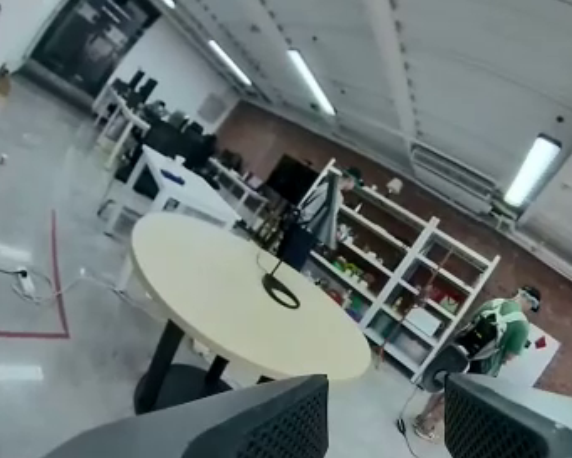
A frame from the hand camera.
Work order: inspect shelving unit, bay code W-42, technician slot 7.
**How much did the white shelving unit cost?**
Can't tell from the photo

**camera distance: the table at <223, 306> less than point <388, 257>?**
Yes.

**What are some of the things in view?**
Tables, shelves, people, ceiling lights, a cable, red floor lines, gripper jaws

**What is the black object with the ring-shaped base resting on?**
The round cream table

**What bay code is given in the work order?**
The bay code is W-42.

